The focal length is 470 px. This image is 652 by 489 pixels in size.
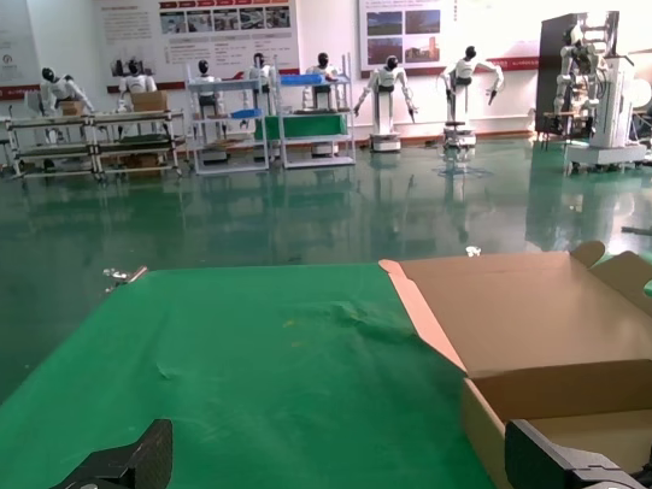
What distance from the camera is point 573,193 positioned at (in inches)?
154.17

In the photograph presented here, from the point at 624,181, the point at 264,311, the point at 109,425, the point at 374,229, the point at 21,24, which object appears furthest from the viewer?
the point at 21,24

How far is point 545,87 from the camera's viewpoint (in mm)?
5863

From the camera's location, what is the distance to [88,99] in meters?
5.212

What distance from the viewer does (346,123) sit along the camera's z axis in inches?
203.91

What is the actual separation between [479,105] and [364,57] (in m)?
1.600

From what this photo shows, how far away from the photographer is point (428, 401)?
0.500 meters

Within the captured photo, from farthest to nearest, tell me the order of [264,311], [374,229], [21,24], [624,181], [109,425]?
[21,24] → [624,181] → [374,229] → [264,311] → [109,425]

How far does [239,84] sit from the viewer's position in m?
5.005

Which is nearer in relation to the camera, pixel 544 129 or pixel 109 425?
pixel 109 425

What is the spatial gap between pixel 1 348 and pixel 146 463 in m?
2.425

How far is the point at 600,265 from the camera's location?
646 millimetres

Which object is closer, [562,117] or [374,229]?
[374,229]

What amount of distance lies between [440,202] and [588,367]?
3425 mm

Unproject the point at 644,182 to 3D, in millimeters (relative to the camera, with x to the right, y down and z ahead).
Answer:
(2773, -544, 4177)

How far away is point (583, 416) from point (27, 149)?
6.116 m

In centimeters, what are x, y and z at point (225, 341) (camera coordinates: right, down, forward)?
(-13.2, 12.7, 62.1)

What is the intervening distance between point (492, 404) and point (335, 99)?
17.010ft

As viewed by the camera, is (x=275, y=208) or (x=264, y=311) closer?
(x=264, y=311)

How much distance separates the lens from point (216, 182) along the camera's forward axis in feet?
15.442

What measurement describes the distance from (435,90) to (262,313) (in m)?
5.866

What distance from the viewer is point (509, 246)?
292.0cm

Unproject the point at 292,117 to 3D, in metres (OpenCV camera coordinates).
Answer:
(-0.368, -1.380, 5.078)
